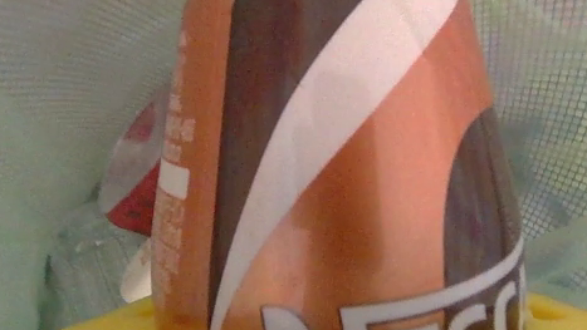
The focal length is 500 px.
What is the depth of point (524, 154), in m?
0.211
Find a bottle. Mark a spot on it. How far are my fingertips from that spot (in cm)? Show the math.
Where the fingertips would meet: pixel (348, 316), depth ≈ 9.3 cm
Bottle: pixel (340, 279), depth ≈ 5.2 cm
Forward = object depth - fingertip depth = 5.2 - 9.3 = -4.1 cm
Right of the fingertips ≈ -0.1 cm
Down from the fingertips ≈ -1.9 cm
Straight-line distance = √(forward² + right² + down²) = √((-4.1)² + (-0.1)² + (-1.9)²) = 4.5 cm
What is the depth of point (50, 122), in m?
0.189
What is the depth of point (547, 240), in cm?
20.6
